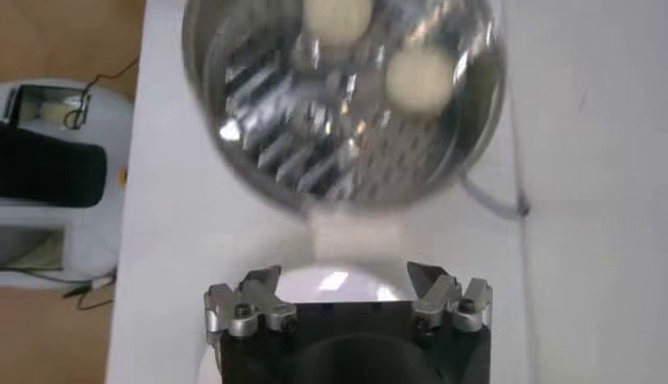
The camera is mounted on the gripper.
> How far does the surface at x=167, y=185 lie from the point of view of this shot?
Approx. 18.7 inches
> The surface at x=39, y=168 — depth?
Approx. 31.5 inches
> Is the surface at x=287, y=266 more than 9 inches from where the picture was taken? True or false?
True
